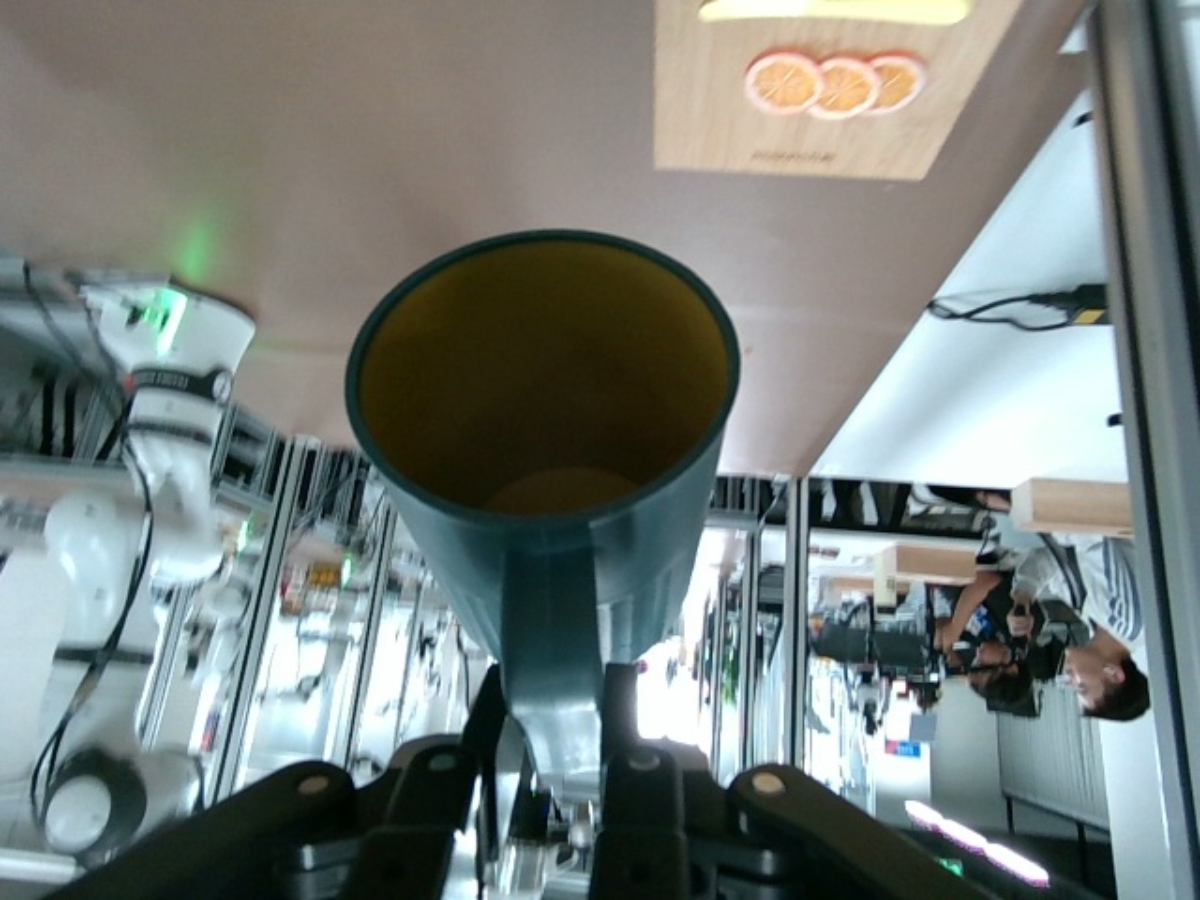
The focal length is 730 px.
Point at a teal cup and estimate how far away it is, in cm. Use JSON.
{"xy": [544, 379], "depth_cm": 19.3}
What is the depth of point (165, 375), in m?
0.994
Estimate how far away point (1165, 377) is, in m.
0.378
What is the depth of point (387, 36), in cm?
56.0
